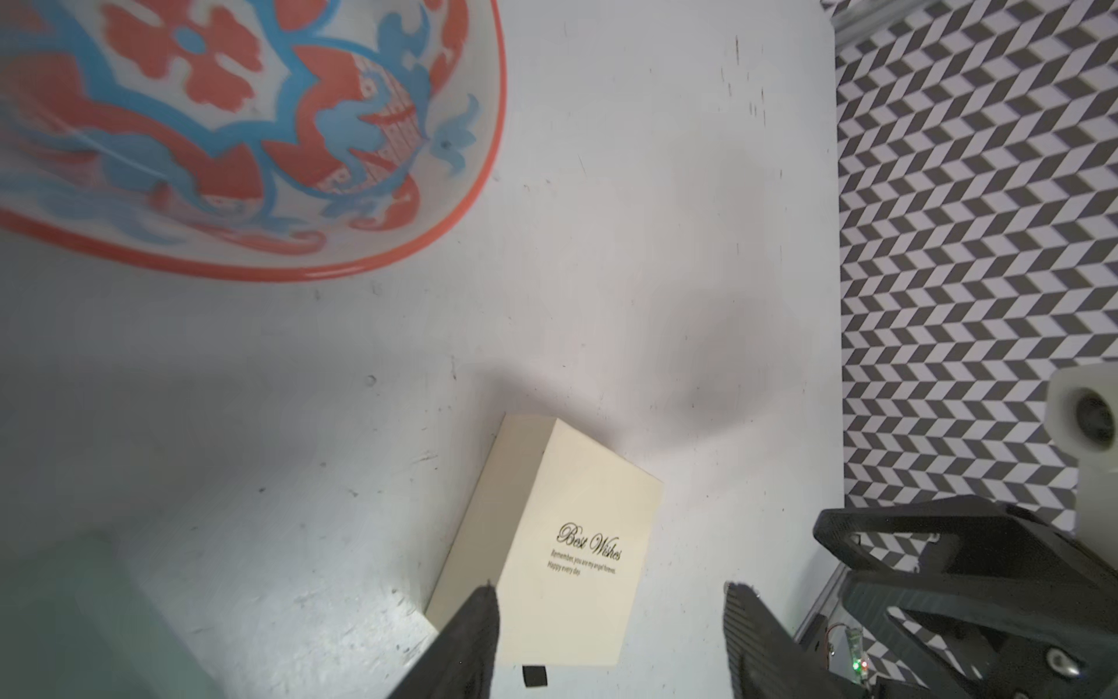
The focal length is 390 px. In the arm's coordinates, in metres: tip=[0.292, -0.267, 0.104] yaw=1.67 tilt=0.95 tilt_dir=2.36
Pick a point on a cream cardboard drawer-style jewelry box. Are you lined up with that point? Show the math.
Cream cardboard drawer-style jewelry box: at (556, 525)
Where the gripper would land if lowered vertically: (428, 518)
Error right in the image: about 0.034 m
Error up in the image: about -0.002 m
Image right, in the arm's axes = (cos(yaw), sin(yaw)) = (cos(1.67), sin(1.67)) = (-0.099, 0.995)
Image up, in the arm's axes = (-sin(yaw), cos(yaw)) = (-0.995, -0.099)
Move = error right * image right + error up * image up = 0.034 * (-0.099, 0.995) + (-0.002) * (-0.995, -0.099) = (-0.001, 0.034) m
Target = tip + move = (0.292, -0.267) + (-0.001, 0.034) = (0.291, -0.233) m
Length of the move = sqrt((-0.001)^2 + 0.034^2) = 0.034 m
Lined up (within 0.02 m)? 0.034 >= 0.02, so no
